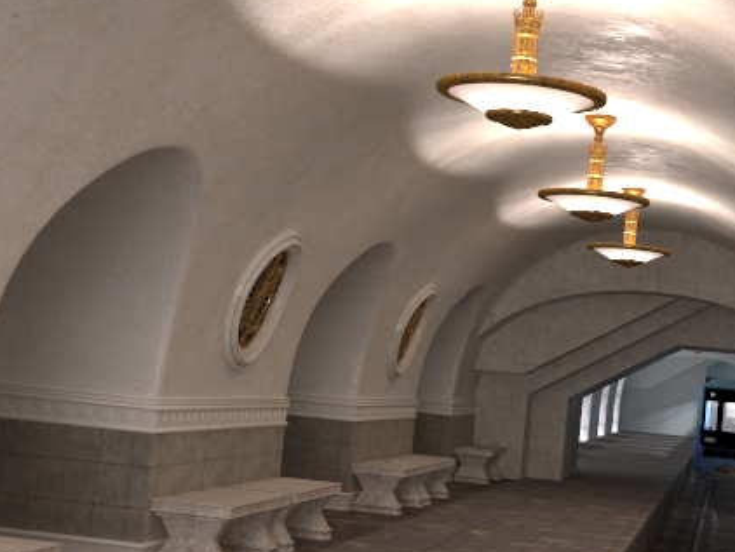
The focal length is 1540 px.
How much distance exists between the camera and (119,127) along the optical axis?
8959 millimetres

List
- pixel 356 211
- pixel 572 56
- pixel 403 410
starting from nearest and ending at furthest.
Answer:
1. pixel 572 56
2. pixel 356 211
3. pixel 403 410

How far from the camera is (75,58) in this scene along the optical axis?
26.2 ft

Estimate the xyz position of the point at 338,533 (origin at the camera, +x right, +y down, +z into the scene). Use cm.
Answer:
(-26, 243, 1468)

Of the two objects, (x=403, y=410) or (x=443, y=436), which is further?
(x=443, y=436)

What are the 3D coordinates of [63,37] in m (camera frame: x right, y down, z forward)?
(-1.49, -1.18, 7.72)

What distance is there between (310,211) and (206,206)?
2134 mm

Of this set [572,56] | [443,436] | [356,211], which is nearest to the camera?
[572,56]

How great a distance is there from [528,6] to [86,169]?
272 cm

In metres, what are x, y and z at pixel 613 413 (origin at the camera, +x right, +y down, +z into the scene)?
(9.20, 5.14, 57.23)

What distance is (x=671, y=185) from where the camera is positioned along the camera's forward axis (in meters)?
17.6

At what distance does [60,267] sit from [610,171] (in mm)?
7591

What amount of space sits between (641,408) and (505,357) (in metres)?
36.9

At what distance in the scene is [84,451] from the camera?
11392 mm

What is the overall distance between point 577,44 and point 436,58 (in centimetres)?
102

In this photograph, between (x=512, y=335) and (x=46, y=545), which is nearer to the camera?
(x=46, y=545)

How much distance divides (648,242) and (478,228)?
18.3ft

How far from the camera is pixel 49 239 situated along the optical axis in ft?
37.1

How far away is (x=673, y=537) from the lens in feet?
92.5

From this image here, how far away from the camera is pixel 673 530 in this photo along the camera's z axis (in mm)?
29642

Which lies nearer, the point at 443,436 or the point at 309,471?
the point at 309,471

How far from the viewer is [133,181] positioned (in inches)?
422

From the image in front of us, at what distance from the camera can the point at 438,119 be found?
42.1ft
